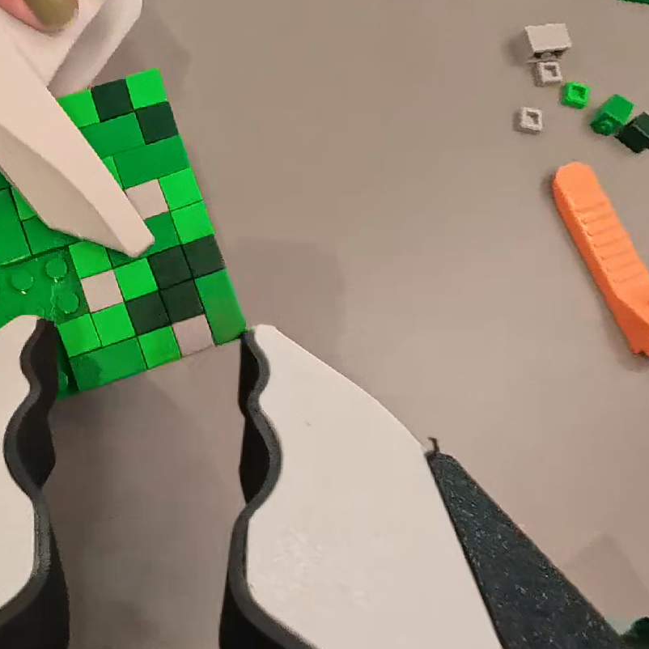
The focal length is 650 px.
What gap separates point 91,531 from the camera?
170mm

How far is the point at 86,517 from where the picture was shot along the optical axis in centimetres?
17.1

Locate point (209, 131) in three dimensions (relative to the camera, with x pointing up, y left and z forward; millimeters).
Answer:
(64, 42, 222)

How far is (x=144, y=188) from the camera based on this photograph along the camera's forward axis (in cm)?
14.3

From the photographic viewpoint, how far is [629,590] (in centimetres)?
22.8

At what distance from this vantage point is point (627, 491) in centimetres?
23.8

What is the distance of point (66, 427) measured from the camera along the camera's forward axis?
0.176 m

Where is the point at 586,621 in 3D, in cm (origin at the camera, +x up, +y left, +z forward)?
(-3.2, -2.6, 7.8)

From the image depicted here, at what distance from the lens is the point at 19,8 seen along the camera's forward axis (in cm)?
12.3

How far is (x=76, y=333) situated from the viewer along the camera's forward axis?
0.441 ft

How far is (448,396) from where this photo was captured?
225mm
